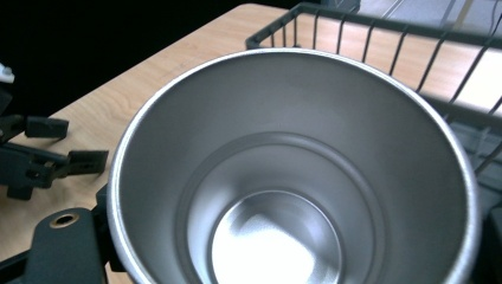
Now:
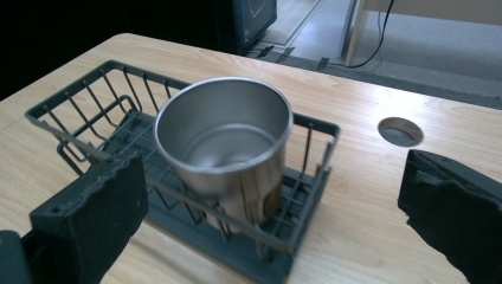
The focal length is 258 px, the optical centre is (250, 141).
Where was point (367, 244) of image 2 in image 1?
out of view
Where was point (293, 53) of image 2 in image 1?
hidden
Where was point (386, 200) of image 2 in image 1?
out of view
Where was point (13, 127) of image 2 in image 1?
[168, 76]
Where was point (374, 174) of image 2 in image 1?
out of view
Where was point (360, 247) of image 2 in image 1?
out of view
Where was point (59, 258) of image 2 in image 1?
on the gripper
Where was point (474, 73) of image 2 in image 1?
out of view
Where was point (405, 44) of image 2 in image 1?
out of view
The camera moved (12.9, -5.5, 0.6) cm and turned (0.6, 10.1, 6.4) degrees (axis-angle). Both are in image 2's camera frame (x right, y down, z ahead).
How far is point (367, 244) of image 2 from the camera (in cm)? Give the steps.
In image 1: out of view, so can't triangulate
Estimated depth ~ 22.0 cm
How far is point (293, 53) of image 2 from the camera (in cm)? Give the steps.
In image 1: hidden, so can't triangulate
Estimated depth ~ 163.9 cm
